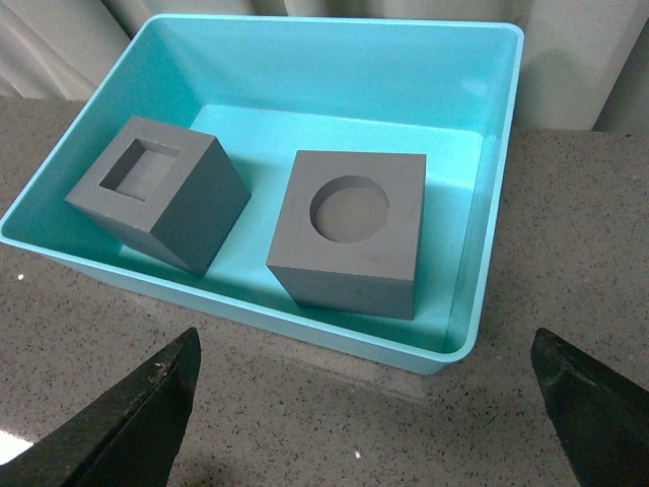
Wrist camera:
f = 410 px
What's the range from the camera to the point at 146,176? (in millimeters) -> 325mm
Range to the point at 259,337? (in millimeters) -> 317mm
Compare the depth of the point at 404,201 and the point at 572,283. Which is farther? -> the point at 572,283
Compute the depth of the point at 576,135 in camera coordinates. (in millimeters) -> 345mm
Straight-line distance, the point at 146,176 to the point at 572,283? (in millimeters) -> 335mm
Range to the point at 497,102? (in millimeters) -> 298mm
